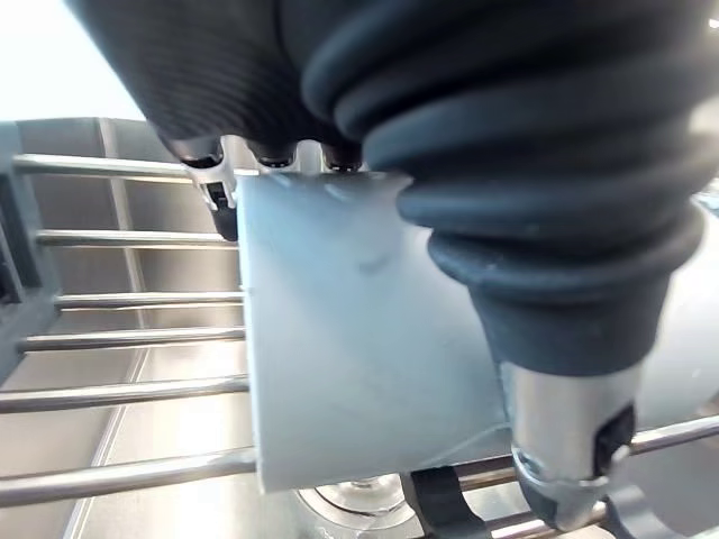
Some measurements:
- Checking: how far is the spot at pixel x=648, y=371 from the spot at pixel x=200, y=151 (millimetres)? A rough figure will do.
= 146
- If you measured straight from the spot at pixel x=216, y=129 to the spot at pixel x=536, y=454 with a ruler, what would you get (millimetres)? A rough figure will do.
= 107
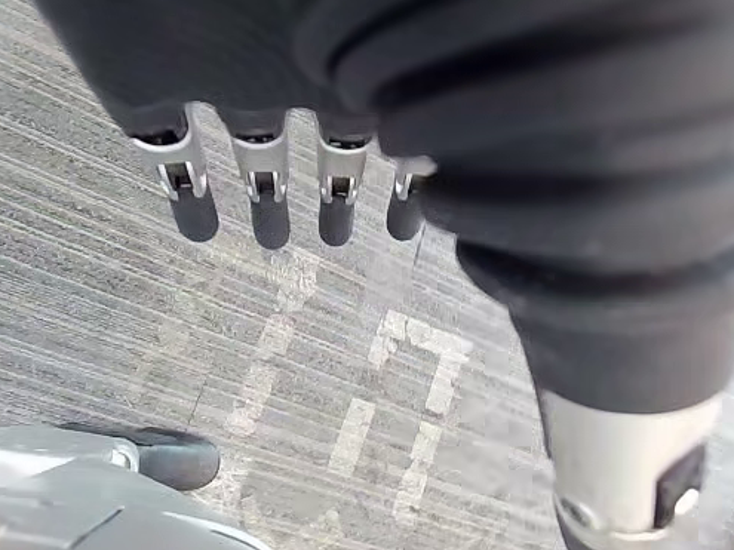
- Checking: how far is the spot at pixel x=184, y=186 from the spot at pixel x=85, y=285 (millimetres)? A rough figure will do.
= 538
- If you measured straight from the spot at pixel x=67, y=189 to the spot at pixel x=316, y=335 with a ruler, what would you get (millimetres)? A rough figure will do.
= 382
